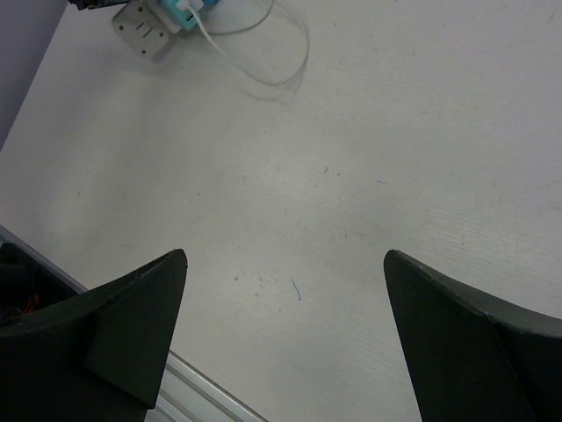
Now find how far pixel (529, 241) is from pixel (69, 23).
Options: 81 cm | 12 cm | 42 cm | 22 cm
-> 81 cm
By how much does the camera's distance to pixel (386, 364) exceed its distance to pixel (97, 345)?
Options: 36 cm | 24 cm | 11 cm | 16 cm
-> 24 cm
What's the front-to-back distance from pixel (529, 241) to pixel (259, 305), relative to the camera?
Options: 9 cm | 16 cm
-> 9 cm
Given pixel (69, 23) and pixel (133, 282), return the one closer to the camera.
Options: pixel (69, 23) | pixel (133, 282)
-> pixel (133, 282)
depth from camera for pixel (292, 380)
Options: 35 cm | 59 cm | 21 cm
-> 35 cm
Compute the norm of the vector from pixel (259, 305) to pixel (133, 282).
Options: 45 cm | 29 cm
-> 29 cm
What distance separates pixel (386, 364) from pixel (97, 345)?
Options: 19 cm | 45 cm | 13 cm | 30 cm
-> 30 cm
